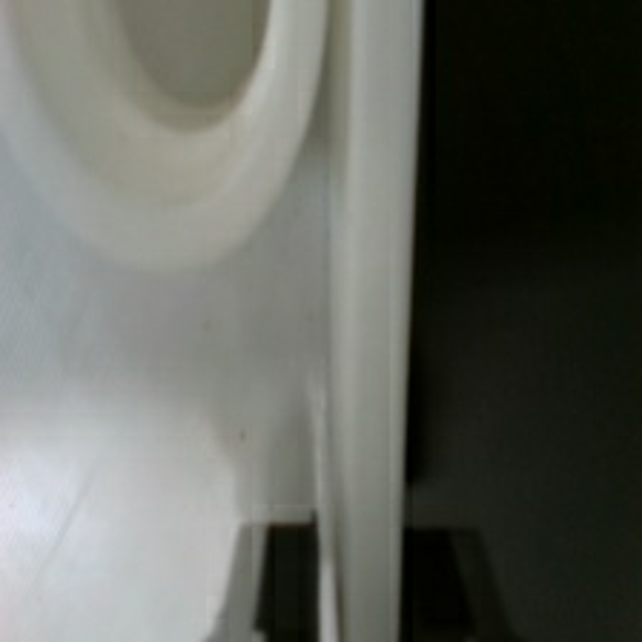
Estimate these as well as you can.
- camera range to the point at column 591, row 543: 114 mm
